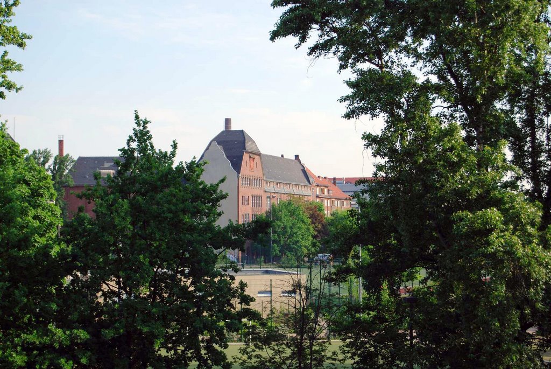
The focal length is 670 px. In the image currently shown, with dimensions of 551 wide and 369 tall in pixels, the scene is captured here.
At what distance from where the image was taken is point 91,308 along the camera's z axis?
19.7 m

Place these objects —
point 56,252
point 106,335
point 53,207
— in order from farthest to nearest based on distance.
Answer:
1. point 53,207
2. point 56,252
3. point 106,335

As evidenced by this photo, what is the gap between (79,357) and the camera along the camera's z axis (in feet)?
60.3

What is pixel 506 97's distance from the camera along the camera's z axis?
2227cm

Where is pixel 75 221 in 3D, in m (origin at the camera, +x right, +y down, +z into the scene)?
(-5.87, 1.07, 19.77)

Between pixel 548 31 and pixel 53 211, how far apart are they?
22753mm

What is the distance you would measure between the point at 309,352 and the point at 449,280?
4933mm

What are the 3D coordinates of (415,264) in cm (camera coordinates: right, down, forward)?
(474, 272, 2289)

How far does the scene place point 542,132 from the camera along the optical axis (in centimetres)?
2250

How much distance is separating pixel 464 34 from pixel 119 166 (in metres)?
11.6

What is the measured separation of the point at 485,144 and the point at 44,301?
47.4ft

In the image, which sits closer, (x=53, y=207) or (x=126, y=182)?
(x=126, y=182)

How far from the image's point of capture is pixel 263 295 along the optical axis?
47.3 m

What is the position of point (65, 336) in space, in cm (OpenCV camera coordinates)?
(-572, 413, 1836)

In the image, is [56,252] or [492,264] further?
[56,252]

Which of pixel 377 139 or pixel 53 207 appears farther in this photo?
pixel 53 207

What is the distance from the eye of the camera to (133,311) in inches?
746

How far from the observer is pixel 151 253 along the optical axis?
776 inches

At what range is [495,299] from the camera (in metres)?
17.5

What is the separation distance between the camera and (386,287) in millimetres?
24797

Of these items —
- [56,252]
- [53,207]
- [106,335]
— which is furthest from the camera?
[53,207]

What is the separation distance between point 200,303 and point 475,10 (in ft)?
39.5

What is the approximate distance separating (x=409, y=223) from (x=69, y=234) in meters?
10.1
